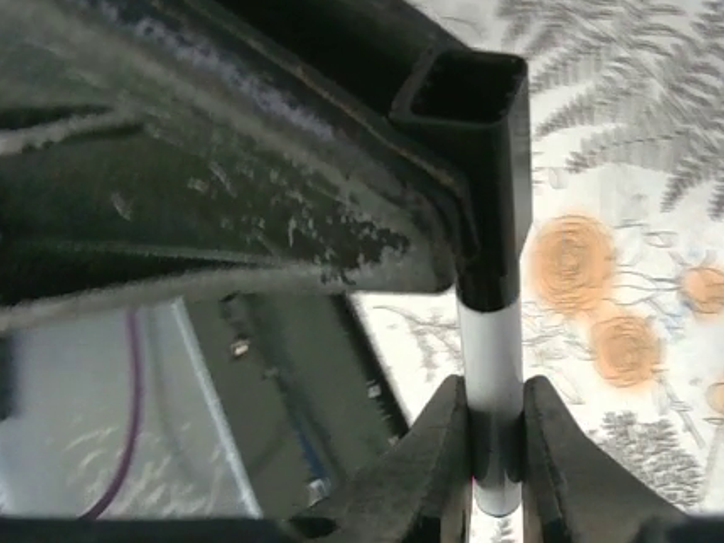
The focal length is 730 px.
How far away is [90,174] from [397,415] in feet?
0.910

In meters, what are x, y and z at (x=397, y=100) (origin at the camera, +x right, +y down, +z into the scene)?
(0.004, -0.018, 0.077)

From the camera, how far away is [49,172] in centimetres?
9.3

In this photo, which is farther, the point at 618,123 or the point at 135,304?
the point at 618,123

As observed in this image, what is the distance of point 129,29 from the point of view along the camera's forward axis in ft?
0.232

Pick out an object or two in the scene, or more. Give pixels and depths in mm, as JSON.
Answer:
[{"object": "black pen cap", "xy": [488, 139], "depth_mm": 73}]

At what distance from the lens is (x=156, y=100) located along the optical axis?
2.97 inches

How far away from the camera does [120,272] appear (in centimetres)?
9.9

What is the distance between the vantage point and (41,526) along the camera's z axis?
0.037 metres

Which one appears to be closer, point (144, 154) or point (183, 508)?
point (144, 154)

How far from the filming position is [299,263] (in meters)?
0.087

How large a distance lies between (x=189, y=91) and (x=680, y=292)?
21.9 cm

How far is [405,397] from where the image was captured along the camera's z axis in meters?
0.347

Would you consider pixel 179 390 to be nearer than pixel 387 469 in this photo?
No

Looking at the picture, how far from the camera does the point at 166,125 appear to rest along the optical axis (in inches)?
3.08

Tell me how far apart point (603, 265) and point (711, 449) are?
79 millimetres

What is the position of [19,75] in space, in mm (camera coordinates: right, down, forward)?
(-34, -20, 81)

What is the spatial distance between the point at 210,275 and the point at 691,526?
0.071 meters
